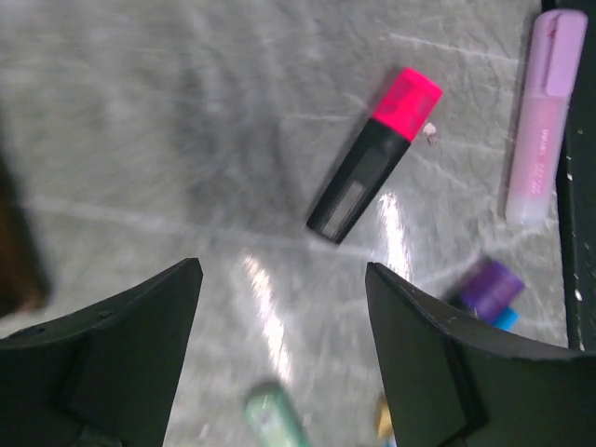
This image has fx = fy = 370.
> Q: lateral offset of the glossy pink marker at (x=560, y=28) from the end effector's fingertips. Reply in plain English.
Centering the tool tip on the glossy pink marker calls for a sideways translation of 0.142 metres right.
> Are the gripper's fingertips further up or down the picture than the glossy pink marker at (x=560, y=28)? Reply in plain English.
In the picture, the gripper's fingertips appear further down.
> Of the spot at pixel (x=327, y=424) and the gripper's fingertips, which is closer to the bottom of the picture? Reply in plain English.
The spot at pixel (x=327, y=424) is nearer the bottom of the picture than the gripper's fingertips.
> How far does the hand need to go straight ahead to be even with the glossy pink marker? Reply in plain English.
Ignoring sideways offset, the glossy pink marker is ahead of the fingertips along the gripper's pointing direction by 0.121 metres.
